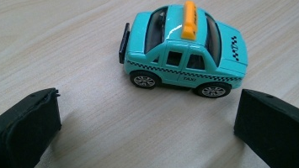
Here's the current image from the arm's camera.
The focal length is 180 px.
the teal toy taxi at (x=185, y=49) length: 0.067 meters
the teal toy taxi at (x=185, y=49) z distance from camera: 0.085 meters
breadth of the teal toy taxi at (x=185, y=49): 0.042 meters
